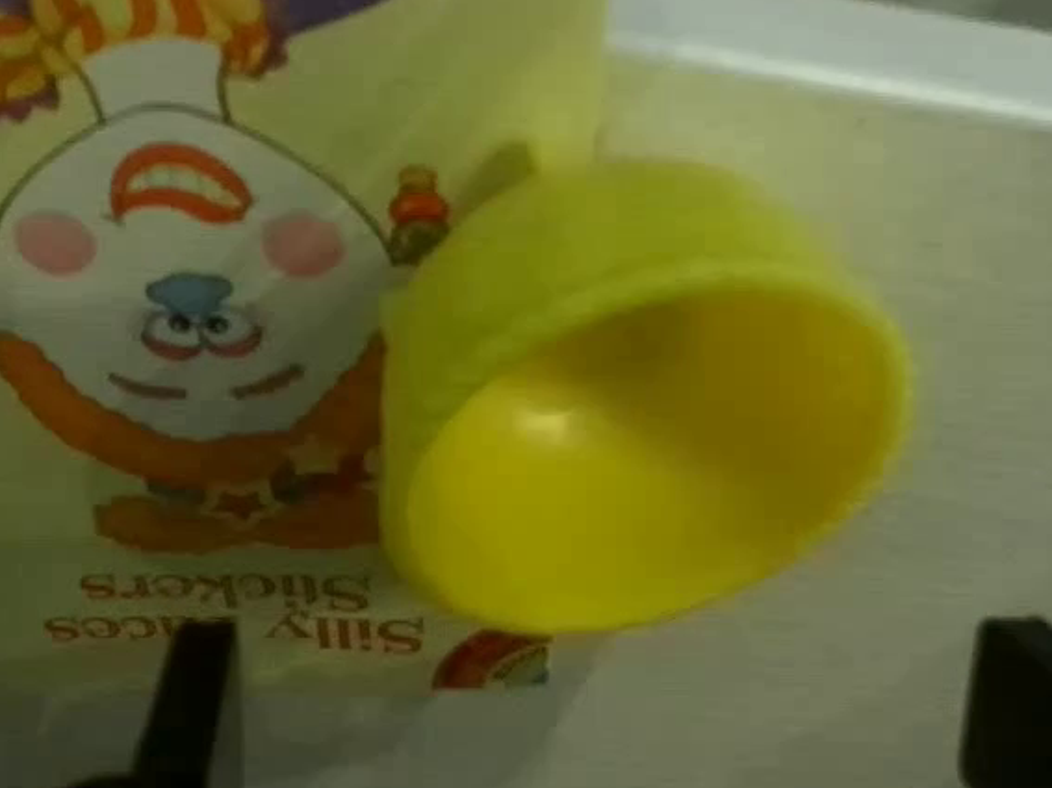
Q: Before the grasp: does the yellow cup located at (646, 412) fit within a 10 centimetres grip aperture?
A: Yep.
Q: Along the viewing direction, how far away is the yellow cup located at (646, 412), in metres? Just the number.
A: 0.171
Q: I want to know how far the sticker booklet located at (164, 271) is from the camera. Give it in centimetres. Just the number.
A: 17.2
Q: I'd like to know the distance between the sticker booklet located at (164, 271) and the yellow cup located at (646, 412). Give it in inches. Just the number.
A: 2.5
